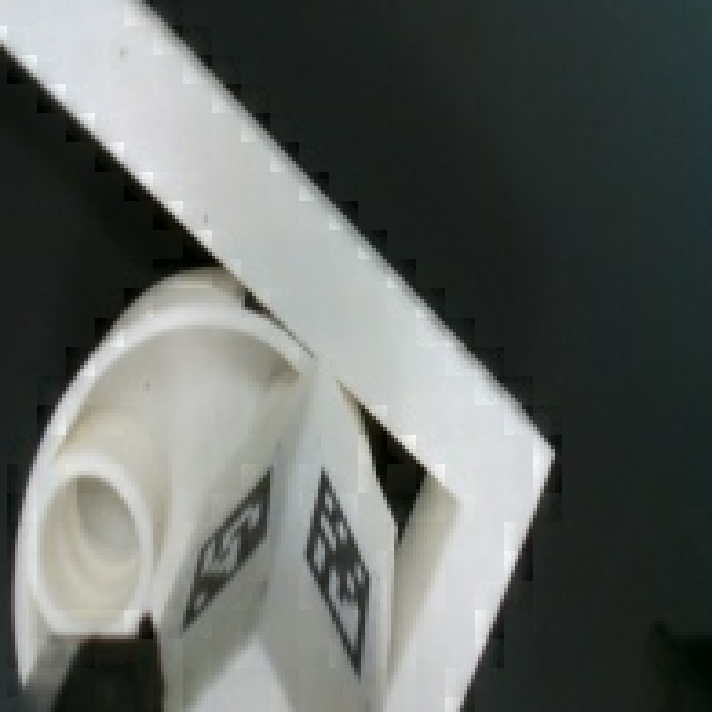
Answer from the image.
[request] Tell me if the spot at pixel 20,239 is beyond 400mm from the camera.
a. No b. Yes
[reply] a.
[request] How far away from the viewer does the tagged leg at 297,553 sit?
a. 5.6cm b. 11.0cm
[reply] b.
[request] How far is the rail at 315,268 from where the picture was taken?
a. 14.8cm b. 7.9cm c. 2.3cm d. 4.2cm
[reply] a.
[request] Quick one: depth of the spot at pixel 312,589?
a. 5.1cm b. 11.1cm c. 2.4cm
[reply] b.
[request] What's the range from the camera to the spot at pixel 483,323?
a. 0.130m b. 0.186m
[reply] b.
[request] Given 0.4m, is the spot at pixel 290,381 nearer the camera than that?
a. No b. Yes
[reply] b.
